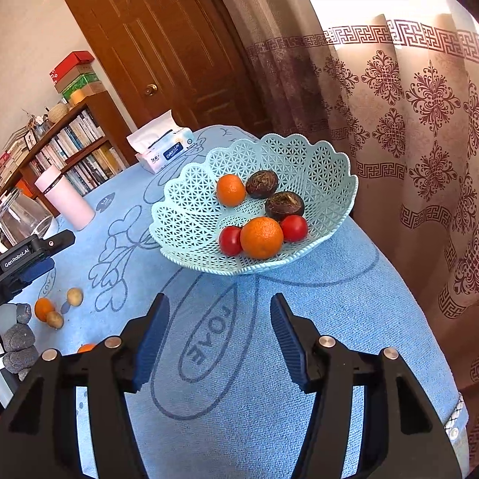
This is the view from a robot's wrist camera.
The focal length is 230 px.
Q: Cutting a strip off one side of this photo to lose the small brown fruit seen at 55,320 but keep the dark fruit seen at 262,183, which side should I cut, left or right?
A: Left
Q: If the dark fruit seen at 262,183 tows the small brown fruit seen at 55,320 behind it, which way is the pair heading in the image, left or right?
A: Right
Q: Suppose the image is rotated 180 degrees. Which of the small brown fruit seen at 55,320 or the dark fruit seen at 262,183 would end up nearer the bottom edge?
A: The dark fruit
